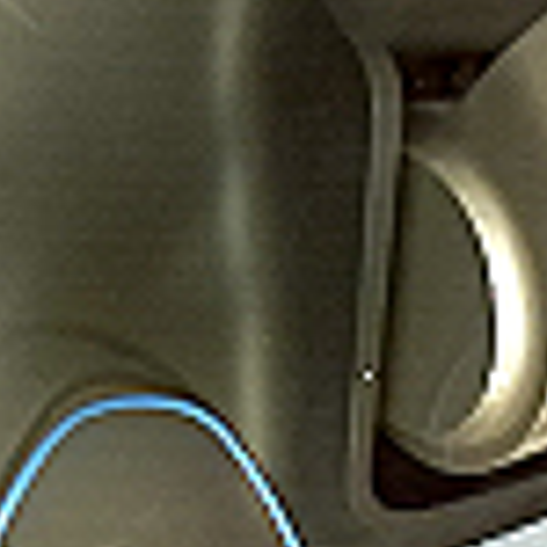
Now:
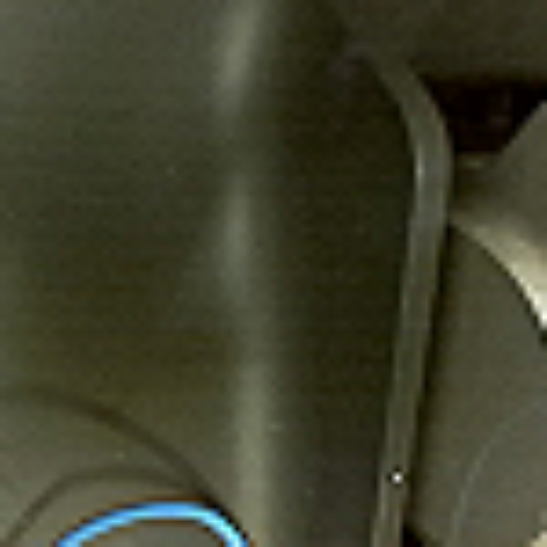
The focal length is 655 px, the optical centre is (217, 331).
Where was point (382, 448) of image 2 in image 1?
[354, 350]
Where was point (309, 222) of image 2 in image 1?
[291, 158]
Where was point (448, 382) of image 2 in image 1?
[408, 293]
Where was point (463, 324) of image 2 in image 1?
[418, 240]
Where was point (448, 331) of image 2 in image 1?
[407, 248]
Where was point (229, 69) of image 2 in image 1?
[224, 31]
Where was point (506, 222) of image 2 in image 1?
[449, 151]
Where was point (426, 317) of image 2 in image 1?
[387, 234]
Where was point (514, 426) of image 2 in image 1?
[457, 320]
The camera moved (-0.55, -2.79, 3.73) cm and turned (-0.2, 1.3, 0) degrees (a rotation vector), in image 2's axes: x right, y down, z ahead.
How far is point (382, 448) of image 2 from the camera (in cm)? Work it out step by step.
Match in image 1: (354, 350)
Lens distortion: small
Corrected for the turn = (354, 350) rotated by (0.2, -1.3, 0) degrees = (339, 348)
Parallax in y = 348 - 448 = -100 px
Pixels from centre = 348 - 331 = 17 px
Depth = (focal length * move down - pixels from centre * move ahead) / parallax = (655 * (-2.79) - 17 * 3.73) / (-100) = (-1827.45 - 63.41) / (-100) = -1890.86 / (-100) = 18.9 cm
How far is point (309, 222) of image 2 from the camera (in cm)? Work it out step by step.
Match in image 1: (291, 158)
Lens distortion: small
Corrected for the turn = (291, 158) rotated by (0.2, -1.3, 0) degrees = (276, 156)
Parallax in y = 156 - 222 = -66 px
Pixels from centre = 156 - 331 = -175 px
Depth = (focal length * move down - pixels from centre * move ahead) / parallax = (655 * (-2.79) - (-175) * 3.73) / (-66) = (-1827.45 - (-652.75)) / (-66) = -1174.7 / (-66) = 17.8 cm
